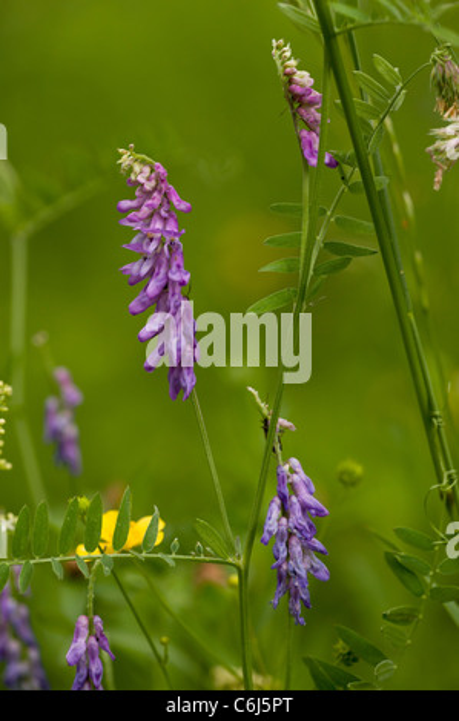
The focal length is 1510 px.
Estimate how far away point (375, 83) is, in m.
0.310
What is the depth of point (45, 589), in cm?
46.7
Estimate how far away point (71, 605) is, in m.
0.448
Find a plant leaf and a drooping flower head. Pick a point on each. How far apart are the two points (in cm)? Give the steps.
Plant leaf: at (122, 522), depth ≈ 32.3 cm
Drooping flower head: at (158, 269), depth ≈ 30.3 cm
Difference across the image ≈ 5.4 cm
Depth difference = 32.3 − 30.3 = 2.0 cm
Distance = √(difference across the image² + depth difference²) = √(5.4² + 2.0²) = 5.8 cm
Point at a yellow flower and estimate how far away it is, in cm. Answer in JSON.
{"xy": [131, 537], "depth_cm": 35.4}
